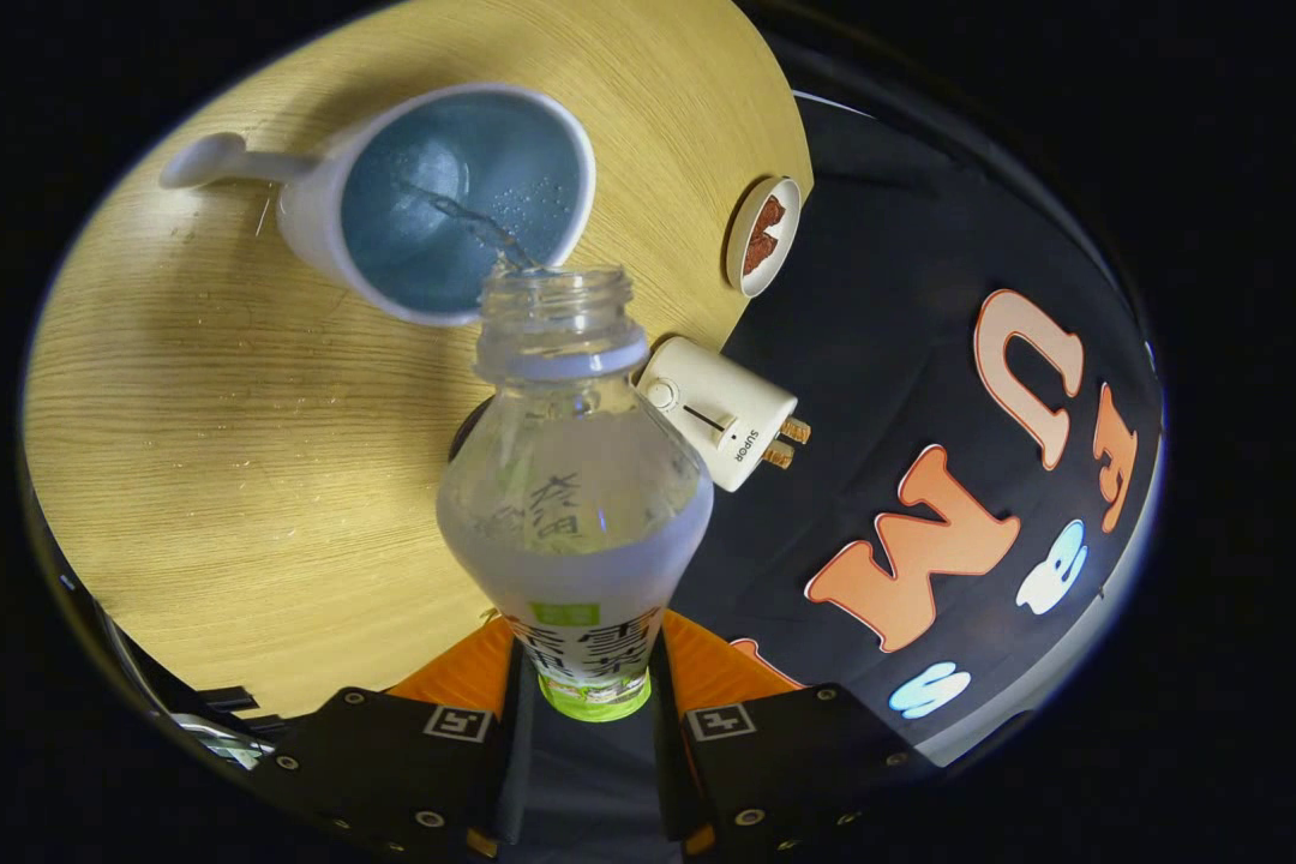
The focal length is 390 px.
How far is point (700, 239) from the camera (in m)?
0.34
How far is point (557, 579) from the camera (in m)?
0.06
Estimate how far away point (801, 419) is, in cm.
55.6
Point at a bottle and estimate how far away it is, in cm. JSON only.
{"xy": [574, 493], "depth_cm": 6.5}
